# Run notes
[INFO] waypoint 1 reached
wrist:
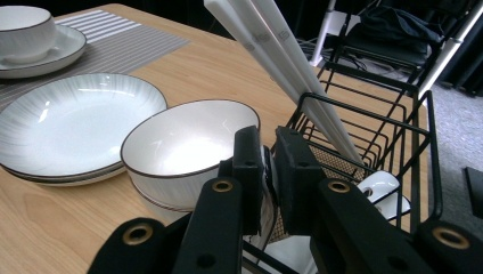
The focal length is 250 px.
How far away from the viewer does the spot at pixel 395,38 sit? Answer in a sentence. The spot at pixel 395,38 has a depth from the camera of 111.1 cm.
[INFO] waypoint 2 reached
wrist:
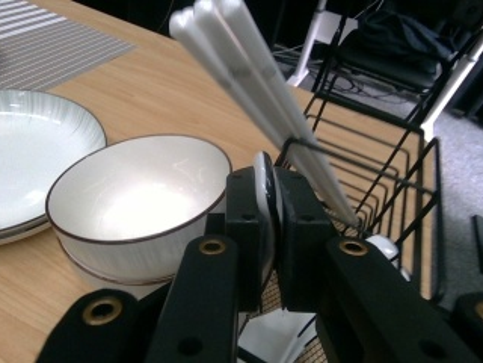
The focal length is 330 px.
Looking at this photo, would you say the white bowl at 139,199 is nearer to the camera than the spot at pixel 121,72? Yes
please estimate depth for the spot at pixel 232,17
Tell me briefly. The spot at pixel 232,17 sits 10.3 cm from the camera.
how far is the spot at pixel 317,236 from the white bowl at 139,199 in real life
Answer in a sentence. From the white bowl at 139,199 to the spot at pixel 317,236 it is 18.9 cm.
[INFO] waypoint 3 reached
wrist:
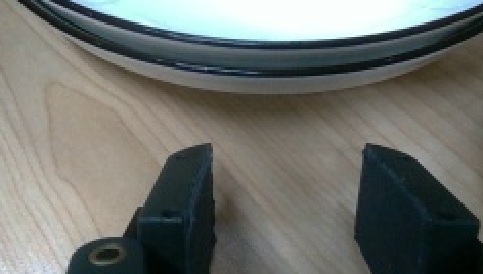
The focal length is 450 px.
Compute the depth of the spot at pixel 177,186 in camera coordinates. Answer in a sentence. Along the camera's viewing axis, the spot at pixel 177,186 is 7.8 cm out.
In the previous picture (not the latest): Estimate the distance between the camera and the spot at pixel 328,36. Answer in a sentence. The z-distance from the camera to the spot at pixel 328,36 is 172.2 cm.
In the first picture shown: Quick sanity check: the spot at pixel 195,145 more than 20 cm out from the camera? Yes
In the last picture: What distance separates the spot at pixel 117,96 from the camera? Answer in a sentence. The spot at pixel 117,96 has a depth from the camera of 13.3 cm.
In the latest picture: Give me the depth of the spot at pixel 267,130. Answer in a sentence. The spot at pixel 267,130 appears at a camera distance of 12.6 cm.
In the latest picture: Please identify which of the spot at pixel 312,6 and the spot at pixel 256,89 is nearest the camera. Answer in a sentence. In the comparison between the spot at pixel 312,6 and the spot at pixel 256,89, the closer to the camera is the spot at pixel 256,89.
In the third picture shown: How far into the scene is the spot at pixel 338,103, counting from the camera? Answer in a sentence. Looking through the camera, the spot at pixel 338,103 is about 13.1 cm away.
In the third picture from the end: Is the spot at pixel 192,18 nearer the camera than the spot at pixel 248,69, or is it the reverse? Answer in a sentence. Comparing the spot at pixel 192,18 with the spot at pixel 248,69, the nearer to the camera is the spot at pixel 248,69.
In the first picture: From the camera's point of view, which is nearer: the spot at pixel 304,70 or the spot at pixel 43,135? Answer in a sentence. Of the spot at pixel 304,70 and the spot at pixel 43,135, the lower depth value goes to the spot at pixel 304,70.
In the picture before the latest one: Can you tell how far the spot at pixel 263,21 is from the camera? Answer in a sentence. The camera is separated from the spot at pixel 263,21 by 173.9 cm.
